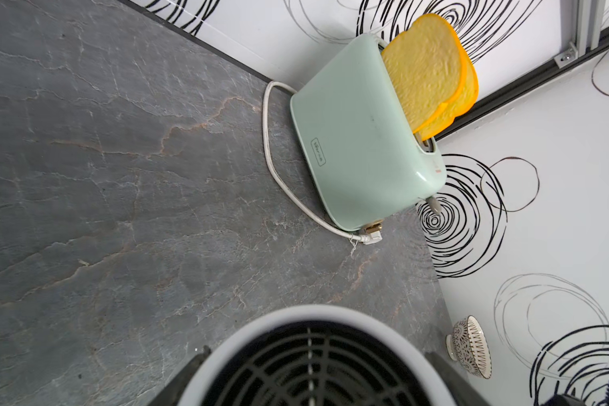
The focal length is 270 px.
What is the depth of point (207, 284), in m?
0.257
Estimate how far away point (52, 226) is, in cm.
19.1
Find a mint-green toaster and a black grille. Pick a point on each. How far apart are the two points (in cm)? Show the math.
Mint-green toaster: pixel (376, 172), depth ≈ 35.1 cm
Black grille: pixel (315, 387), depth ≈ 7.2 cm
Offset in the image plane ≈ 12.4 cm
Depth offset = 35.1 - 7.2 = 27.9 cm
Distance = sqrt(offset in the image plane^2 + depth offset^2) = sqrt(12.4^2 + 27.9^2) = 30.5 cm
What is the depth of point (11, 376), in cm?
15.7
